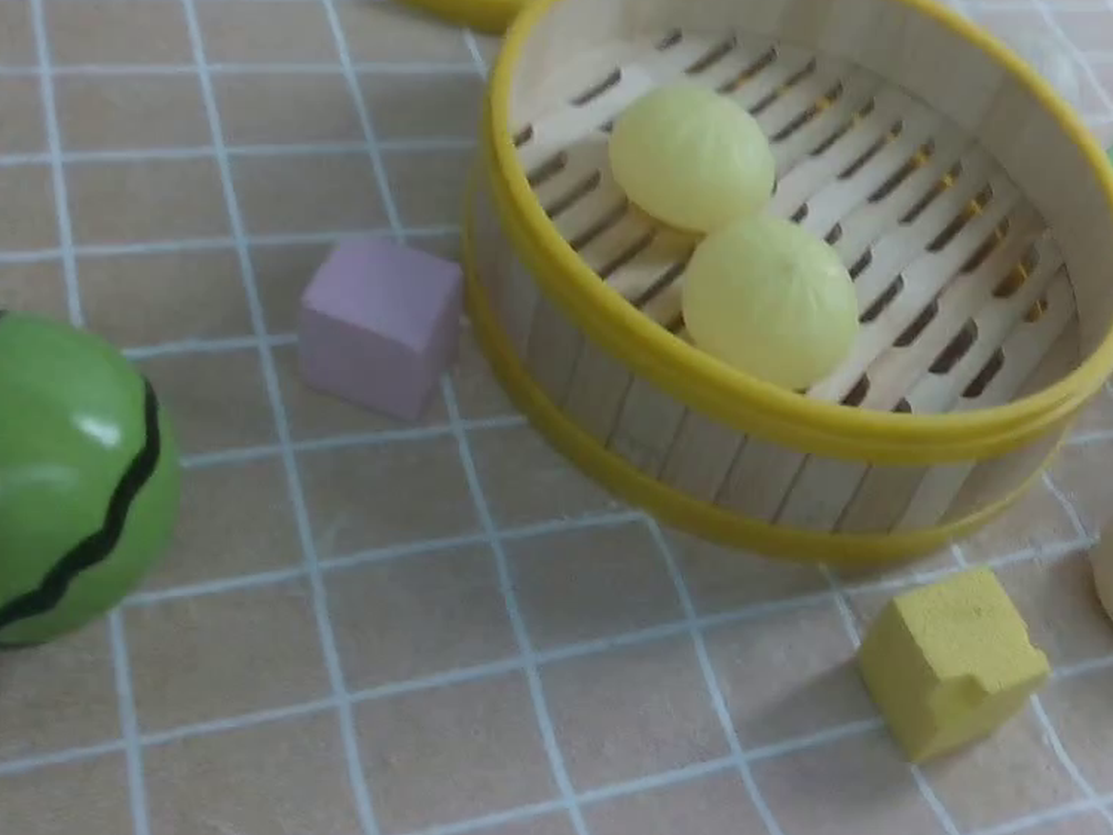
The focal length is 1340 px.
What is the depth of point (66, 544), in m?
0.285
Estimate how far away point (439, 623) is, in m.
0.357
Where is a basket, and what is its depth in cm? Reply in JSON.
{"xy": [945, 171], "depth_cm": 50.5}
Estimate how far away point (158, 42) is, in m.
0.462
